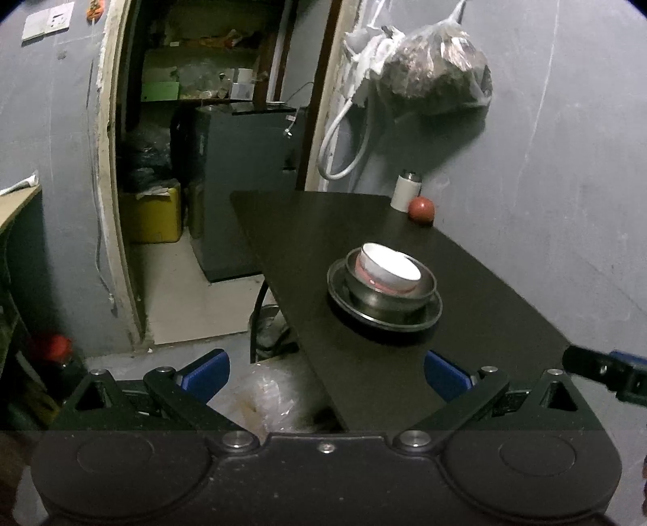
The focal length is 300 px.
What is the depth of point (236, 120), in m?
1.097
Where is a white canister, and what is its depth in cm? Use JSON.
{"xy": [406, 190], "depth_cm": 77.0}
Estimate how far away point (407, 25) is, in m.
0.638
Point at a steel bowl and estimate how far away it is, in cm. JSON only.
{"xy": [428, 289], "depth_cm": 39.5}
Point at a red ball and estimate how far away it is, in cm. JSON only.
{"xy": [421, 209], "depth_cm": 72.4}
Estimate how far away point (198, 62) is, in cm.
149.1
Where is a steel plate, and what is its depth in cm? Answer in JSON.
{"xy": [343, 304], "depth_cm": 36.4}
